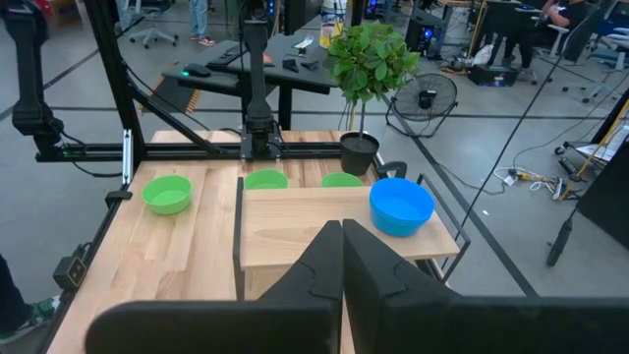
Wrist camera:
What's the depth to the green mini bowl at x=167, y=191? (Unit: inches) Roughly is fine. Estimated at 33 inches.
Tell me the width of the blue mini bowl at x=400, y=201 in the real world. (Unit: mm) The blue mini bowl at x=400, y=201: about 117 millimeters.
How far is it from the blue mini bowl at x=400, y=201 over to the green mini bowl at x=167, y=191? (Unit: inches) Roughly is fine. It comes to 23 inches.
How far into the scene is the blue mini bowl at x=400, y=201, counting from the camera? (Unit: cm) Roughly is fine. 65 centimeters, roughly.
